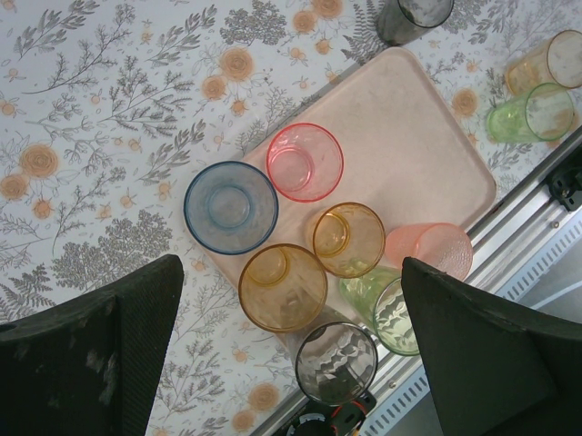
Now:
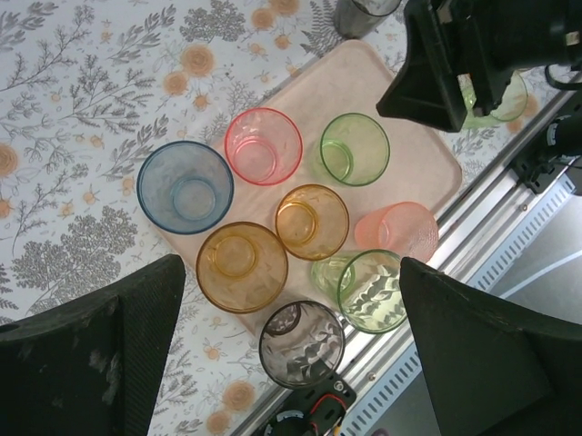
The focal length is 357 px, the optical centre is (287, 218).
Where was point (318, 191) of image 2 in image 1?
[355, 208]
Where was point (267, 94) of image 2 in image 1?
[305, 101]
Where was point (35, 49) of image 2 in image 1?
[75, 49]
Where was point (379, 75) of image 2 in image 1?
[419, 84]
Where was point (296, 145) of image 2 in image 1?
[335, 161]
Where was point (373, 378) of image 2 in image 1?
[393, 385]
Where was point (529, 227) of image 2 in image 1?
[559, 244]
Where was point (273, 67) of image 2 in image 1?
[312, 73]
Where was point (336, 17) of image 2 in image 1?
[379, 22]
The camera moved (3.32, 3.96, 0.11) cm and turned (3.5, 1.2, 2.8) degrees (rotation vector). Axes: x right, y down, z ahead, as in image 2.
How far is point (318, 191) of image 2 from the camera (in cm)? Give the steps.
Match in image 1: (355, 208)
Lens distortion: small
With the camera's turn undone = (355, 208) rotated by (-3.5, -1.2, -2.8) degrees = (347, 227)
Disparity in y = 227 − 191 = 36 px
Pixels from centre = 227 − 218 = 9 px
Depth = (focal length × move down − pixels from centre × move ahead) ÷ disparity = (357 × 3.96 − 9 × 0.11) ÷ 36 = (1413.72 − 0.99) ÷ 36 = 1412.73 ÷ 36 = 39.2 cm
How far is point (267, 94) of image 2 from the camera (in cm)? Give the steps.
Match in image 1: (305, 101)
Lens distortion: small
With the camera's turn undone = (305, 101) rotated by (-3.5, -1.2, -2.8) degrees = (292, 124)
Disparity in y = 124 − 94 = 30 px
Pixels from centre = 124 − 218 = -94 px
Depth = (focal length × move down − pixels from centre × move ahead) ÷ disparity = (357 × 3.96 − (-94) × 0.11) ÷ 30 = (1413.72 − (-10.34)) ÷ 30 = 1424.06 ÷ 30 = 47.5 cm
